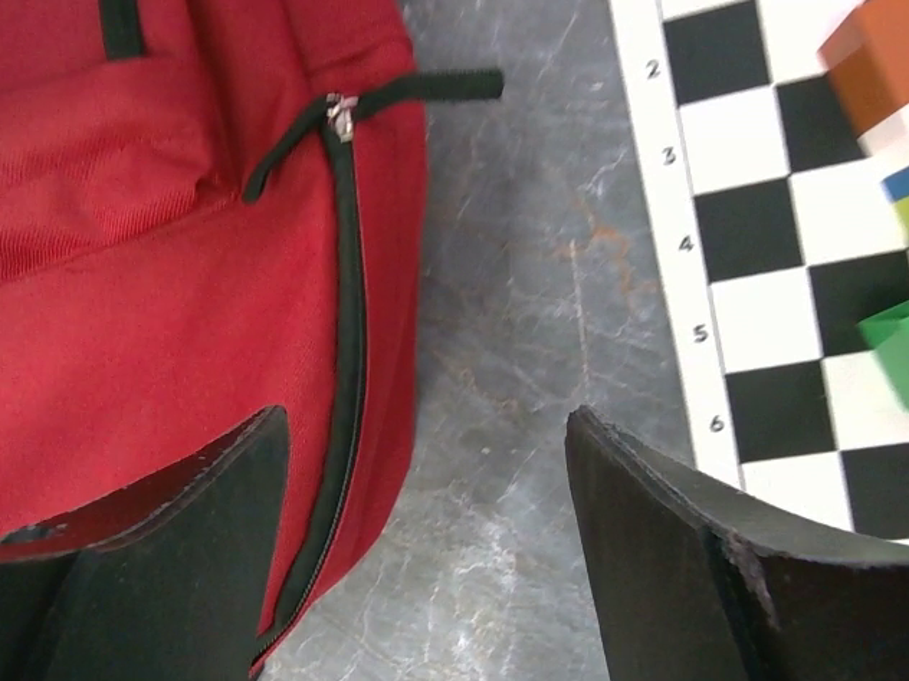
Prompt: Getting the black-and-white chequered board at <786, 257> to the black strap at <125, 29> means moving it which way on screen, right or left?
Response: left

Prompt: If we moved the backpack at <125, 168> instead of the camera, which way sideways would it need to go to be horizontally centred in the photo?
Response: right

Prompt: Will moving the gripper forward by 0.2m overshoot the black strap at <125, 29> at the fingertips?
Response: yes

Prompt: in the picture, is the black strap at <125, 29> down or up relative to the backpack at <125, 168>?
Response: up

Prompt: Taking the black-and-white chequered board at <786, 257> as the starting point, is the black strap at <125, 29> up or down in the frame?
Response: up

